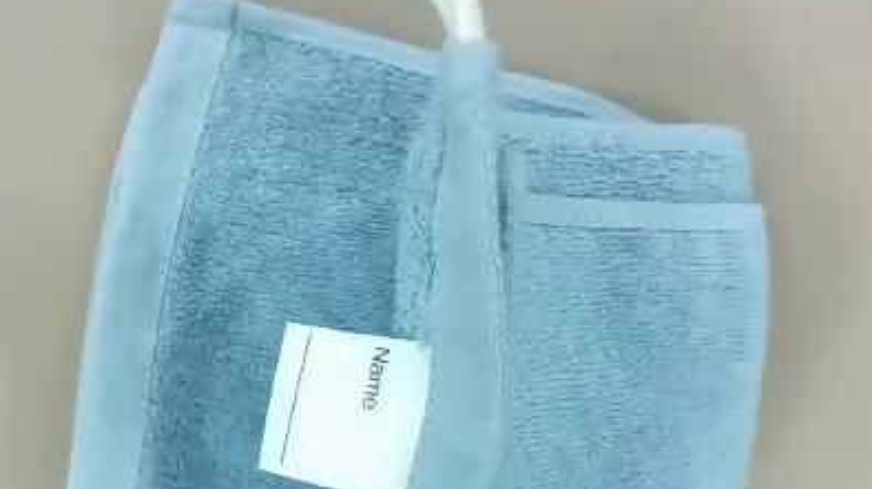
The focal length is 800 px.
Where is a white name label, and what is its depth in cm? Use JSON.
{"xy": [350, 392], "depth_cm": 14.0}
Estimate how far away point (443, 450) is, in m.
0.132
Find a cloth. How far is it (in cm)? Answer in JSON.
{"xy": [310, 182], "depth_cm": 21.3}
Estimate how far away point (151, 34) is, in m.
0.209
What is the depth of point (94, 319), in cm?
20.9
